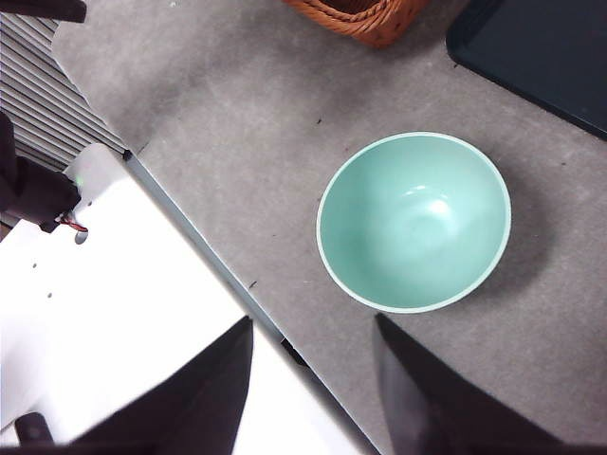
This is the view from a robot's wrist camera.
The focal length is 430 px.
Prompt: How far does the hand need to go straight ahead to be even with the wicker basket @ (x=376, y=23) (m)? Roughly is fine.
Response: 0.25 m from the fingertips.

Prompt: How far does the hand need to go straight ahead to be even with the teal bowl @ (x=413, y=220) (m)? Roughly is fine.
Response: 0.19 m from the fingertips.

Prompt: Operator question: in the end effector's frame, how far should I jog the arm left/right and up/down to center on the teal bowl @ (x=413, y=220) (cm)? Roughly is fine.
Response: The sideways and vertical offset from the gripper's axis to the teal bowl @ (x=413, y=220) is 8 cm right and 4 cm down.

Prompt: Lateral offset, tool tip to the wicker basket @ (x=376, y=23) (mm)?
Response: 49 mm right to line up with the wicker basket @ (x=376, y=23).

